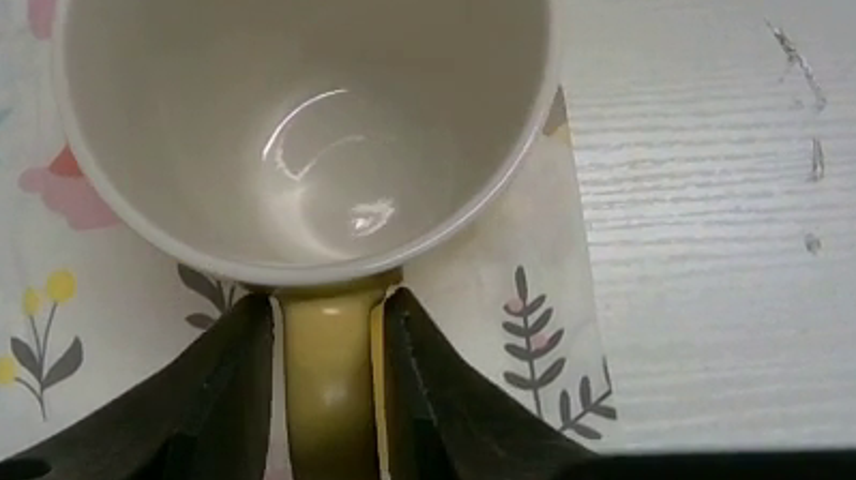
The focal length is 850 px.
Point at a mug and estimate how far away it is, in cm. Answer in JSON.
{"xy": [310, 46], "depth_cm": 18.6}
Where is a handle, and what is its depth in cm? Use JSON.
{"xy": [331, 431], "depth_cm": 12.8}
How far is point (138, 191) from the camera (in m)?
0.138
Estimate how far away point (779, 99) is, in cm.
22.5
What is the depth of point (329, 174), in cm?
20.1
